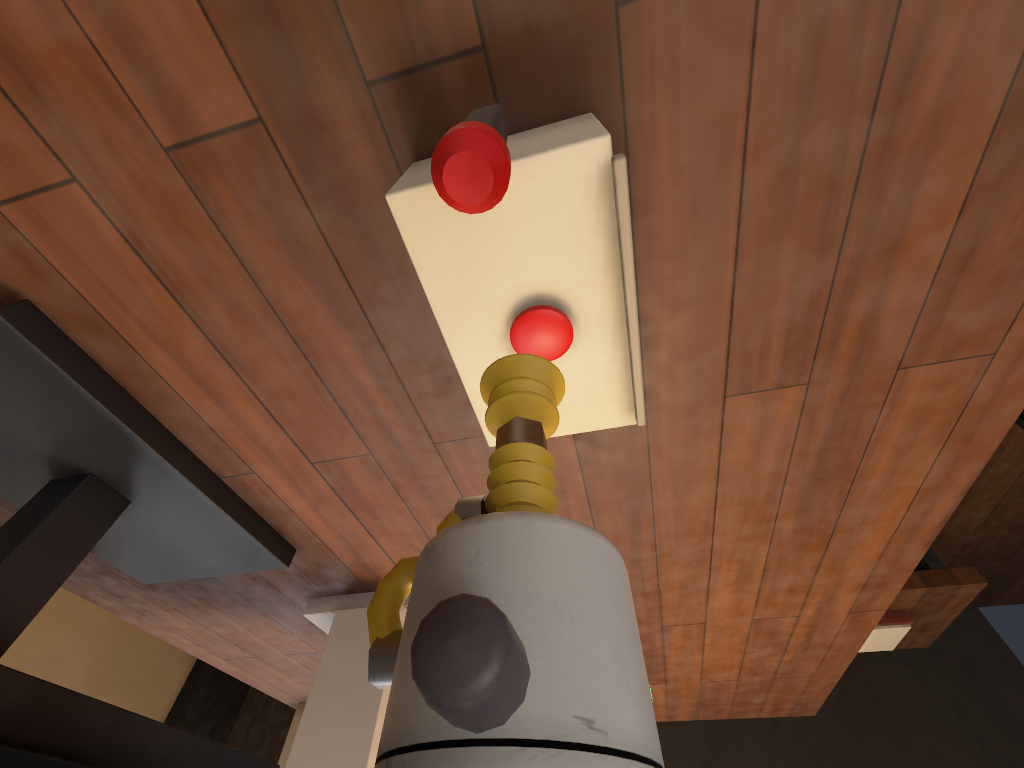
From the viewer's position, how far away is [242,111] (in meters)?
0.289

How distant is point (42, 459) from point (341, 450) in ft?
1.081

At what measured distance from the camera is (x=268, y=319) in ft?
1.290

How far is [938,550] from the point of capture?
196.4 cm

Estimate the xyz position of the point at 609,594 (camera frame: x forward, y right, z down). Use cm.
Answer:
(6.4, 1.5, 3.2)

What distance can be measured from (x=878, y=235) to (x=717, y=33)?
0.202 m

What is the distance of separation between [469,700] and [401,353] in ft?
1.281

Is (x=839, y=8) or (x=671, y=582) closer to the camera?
(x=839, y=8)

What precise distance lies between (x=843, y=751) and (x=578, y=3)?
210.4cm

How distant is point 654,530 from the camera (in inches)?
23.54

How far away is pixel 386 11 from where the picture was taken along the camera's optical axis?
255 mm

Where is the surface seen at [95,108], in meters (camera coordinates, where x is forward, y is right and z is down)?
(0.290, -0.283, -0.188)

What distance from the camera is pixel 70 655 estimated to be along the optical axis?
171.3 centimetres

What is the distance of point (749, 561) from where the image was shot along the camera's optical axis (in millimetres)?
645

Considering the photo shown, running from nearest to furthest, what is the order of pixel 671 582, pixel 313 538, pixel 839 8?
pixel 839 8
pixel 313 538
pixel 671 582

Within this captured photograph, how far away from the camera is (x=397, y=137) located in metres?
0.297

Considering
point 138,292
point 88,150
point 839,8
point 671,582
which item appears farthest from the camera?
point 671,582

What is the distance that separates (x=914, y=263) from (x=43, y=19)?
63.2cm

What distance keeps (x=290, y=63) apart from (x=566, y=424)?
0.315 meters

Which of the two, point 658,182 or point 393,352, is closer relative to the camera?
point 658,182

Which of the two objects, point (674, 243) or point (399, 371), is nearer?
point (674, 243)

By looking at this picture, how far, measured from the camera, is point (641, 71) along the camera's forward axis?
0.271 metres

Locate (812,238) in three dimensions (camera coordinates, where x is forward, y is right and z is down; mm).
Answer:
(335, 236, -114)
